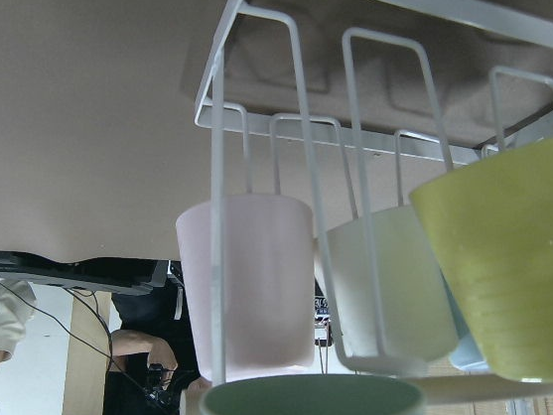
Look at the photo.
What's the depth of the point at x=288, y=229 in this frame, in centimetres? Approximately 22 centimetres.
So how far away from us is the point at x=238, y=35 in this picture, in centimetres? Approximately 23 centimetres.
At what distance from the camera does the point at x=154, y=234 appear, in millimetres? Approximately 569 millimetres.
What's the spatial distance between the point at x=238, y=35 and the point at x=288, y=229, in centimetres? Approximately 10 centimetres.
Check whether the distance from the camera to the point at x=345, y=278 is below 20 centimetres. No.
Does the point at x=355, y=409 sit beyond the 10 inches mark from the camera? No.
